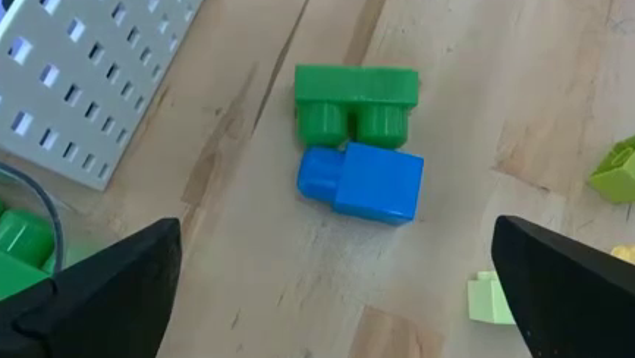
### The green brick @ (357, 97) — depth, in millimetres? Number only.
239

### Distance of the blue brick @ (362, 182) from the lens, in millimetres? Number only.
231

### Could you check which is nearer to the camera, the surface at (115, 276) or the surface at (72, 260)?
surface at (115, 276)

